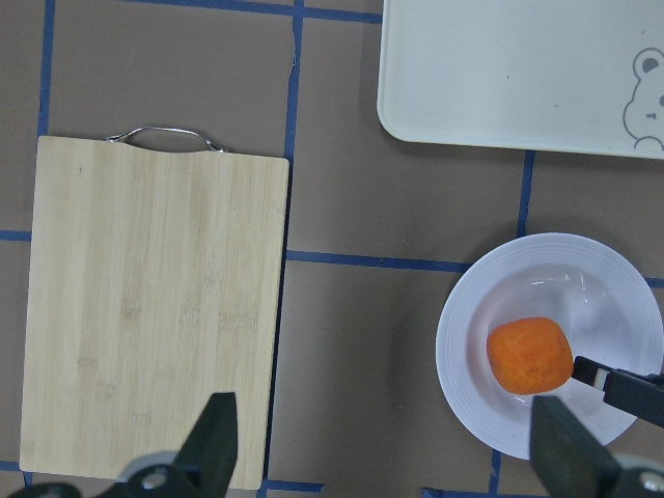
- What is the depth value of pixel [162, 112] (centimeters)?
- approx. 47.4 cm
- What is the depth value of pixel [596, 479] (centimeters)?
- approx. 11.1 cm
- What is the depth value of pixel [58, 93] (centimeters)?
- approx. 47.0 cm
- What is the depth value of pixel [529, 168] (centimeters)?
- approx. 48.7 cm
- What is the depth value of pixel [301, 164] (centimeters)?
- approx. 48.0 cm
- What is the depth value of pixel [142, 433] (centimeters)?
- approx. 47.9 cm
